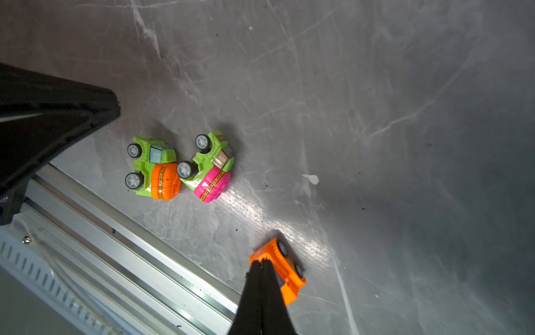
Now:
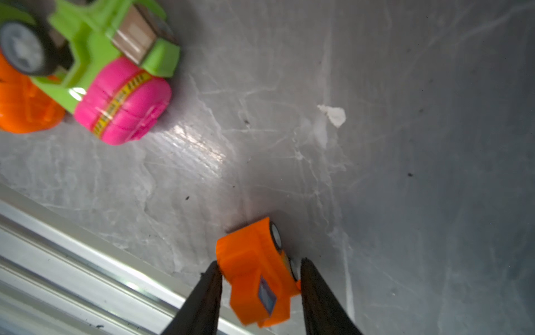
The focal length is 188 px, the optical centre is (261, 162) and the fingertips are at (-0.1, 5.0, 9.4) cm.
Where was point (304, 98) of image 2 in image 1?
[295, 171]
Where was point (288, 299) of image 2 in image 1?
[298, 289]
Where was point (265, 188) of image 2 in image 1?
[279, 222]
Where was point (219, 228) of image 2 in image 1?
[254, 248]
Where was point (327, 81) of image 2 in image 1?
[305, 162]
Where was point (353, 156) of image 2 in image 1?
[327, 200]
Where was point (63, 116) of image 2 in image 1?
[179, 190]
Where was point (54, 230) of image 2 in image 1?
[162, 254]
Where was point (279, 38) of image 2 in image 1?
[279, 146]
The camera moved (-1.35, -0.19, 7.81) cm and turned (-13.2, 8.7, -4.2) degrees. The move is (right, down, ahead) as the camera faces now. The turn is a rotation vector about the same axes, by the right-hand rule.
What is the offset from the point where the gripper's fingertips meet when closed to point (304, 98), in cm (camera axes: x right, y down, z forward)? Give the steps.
Same point in image 1: (295, 171)
Lens distortion: small
With the camera's turn undone = (295, 171) rotated by (13.2, -8.7, 4.2) degrees = (267, 129)
Shift in x = 267 - 304 = -37 px
Pixels from centre = 267 - 261 = 6 px
Depth = (focal length * move right - pixels from centre * move ahead) / shift = (188 * (-1.35) - 6 * 7.81) / (-37) = (-253.8 - 46.86) / (-37) = -300.66 / (-37) = 8.1 cm
Right of the camera: about 1.9 cm
Down from the camera: about -2.6 cm
From the fingertips = (right, down, depth) - fingertips = (1.9, -2.6, 8.1) - (-0.1, 5.0, 9.4) = (2.0, -7.6, -1.3) cm
Between the fingers? no
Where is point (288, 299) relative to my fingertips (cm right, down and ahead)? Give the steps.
Same point in image 1: (298, 289)
Lens distortion: small
With the camera's turn undone = (298, 289) rotated by (13.2, -8.7, 4.2) degrees = (260, 233)
Shift in y = 233 - 299 = -66 px
Pixels from centre = 233 - 162 = 71 px
Depth = (focal length * move down - pixels from centre * move ahead) / shift = (188 * (-0.19) - 71 * 7.81) / (-66) = (-35.72 - 554.51) / (-66) = -590.23 / (-66) = 8.9 cm
Right of the camera: about 1.3 cm
Down from the camera: about 6.1 cm
From the fingertips = (right, down, depth) - fingertips = (1.3, 6.1, 8.9) - (-0.1, 5.0, 9.4) = (1.4, 1.1, -0.5) cm
Between the fingers? yes
